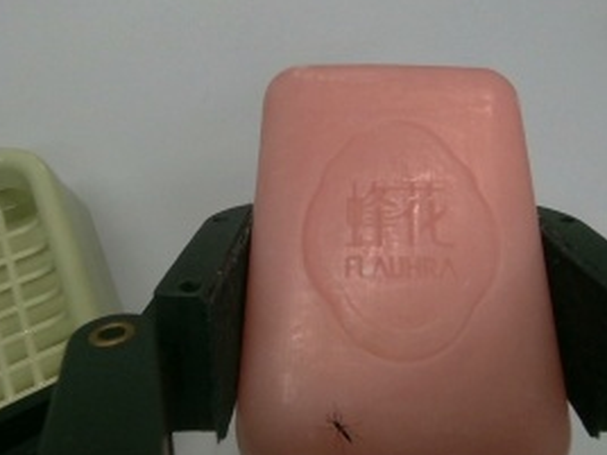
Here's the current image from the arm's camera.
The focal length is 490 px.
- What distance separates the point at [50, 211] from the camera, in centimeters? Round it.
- 17 centimeters
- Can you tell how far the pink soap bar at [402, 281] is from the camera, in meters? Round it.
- 0.08 meters
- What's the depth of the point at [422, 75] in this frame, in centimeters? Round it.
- 9 centimeters
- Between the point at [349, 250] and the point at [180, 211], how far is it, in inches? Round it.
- 6 inches
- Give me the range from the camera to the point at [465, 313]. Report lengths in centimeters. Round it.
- 8 centimeters
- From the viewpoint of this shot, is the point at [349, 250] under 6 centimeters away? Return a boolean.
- false
